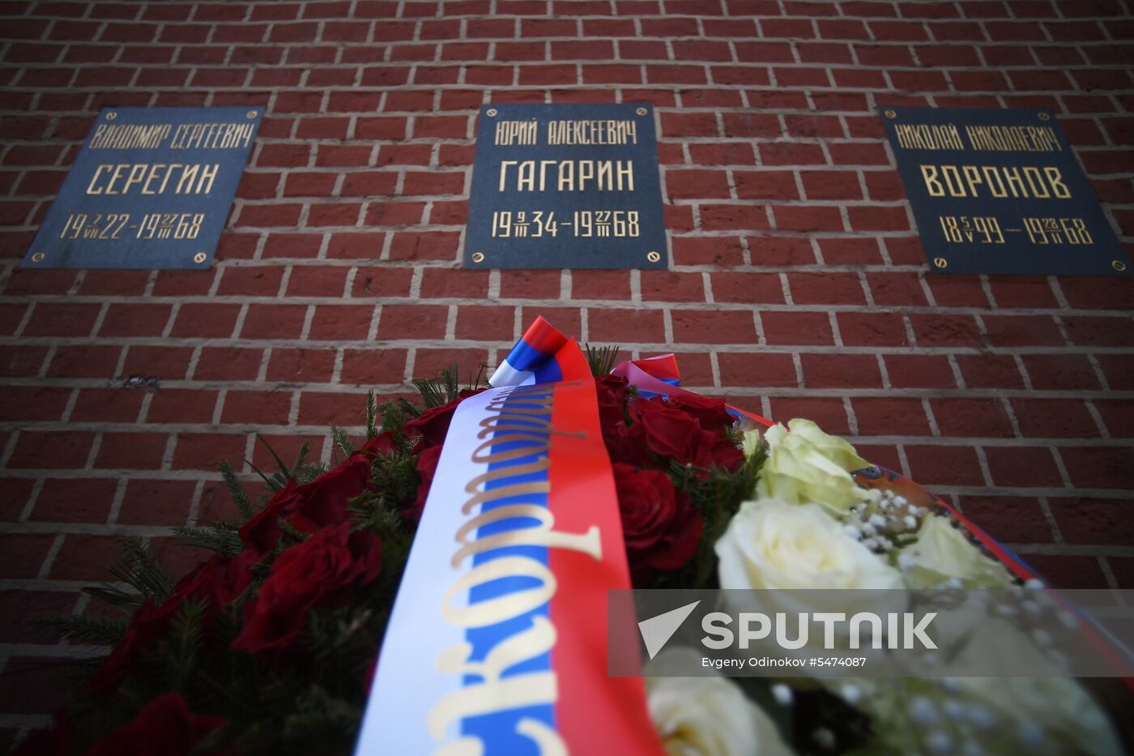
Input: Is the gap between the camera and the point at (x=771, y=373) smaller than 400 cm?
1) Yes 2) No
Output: 1
